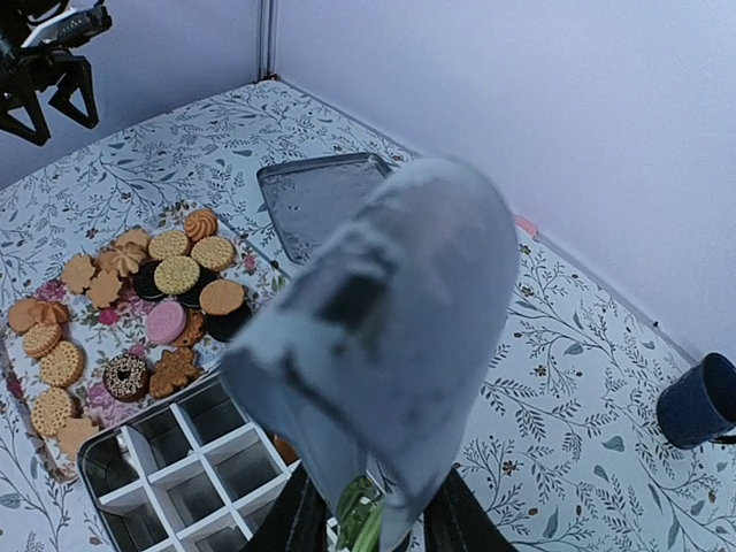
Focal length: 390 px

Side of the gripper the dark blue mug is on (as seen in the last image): right
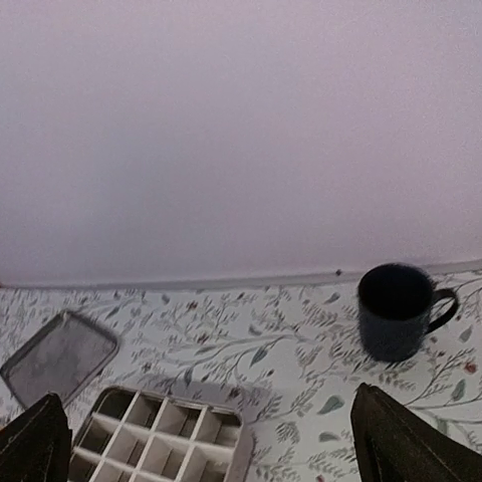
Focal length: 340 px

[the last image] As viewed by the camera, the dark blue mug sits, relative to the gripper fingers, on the right.
